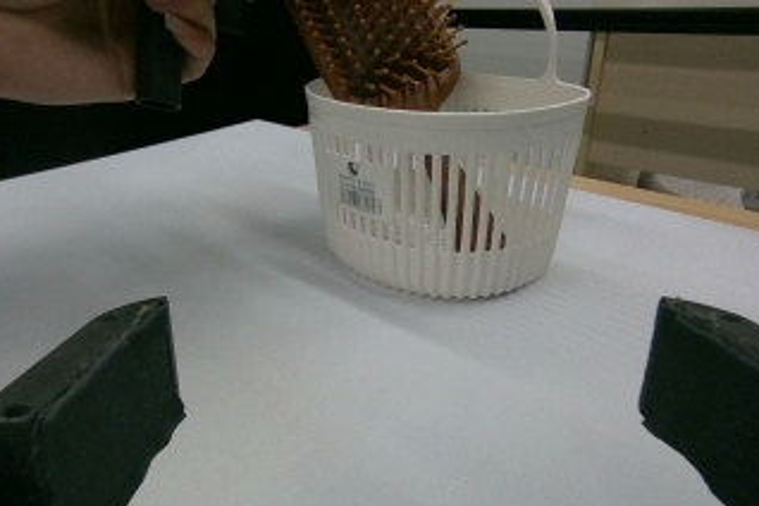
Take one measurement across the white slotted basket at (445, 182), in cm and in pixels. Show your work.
True span ≈ 14.6 cm
Edges: (324, 216), (580, 125)
Apparent span = √((580 - 324)² + (216 - 125)²) = 272 px
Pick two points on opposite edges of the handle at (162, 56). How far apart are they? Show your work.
True span ≈ 2.3 cm
Edges: (137, 56), (182, 56)
Apparent span = 182 - 137 = 45 px
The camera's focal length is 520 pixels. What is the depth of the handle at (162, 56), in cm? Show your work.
Depth = focal length · true span / apparent span = 520 · 2.3 / 45 = 26.6 cm
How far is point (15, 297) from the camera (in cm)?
30.5
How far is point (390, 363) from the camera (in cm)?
24.0
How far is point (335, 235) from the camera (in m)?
0.312
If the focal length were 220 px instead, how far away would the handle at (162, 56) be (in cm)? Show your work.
Depth = focal length · true span / apparent span = 220 · 2.3 / 45 = 11.2 cm
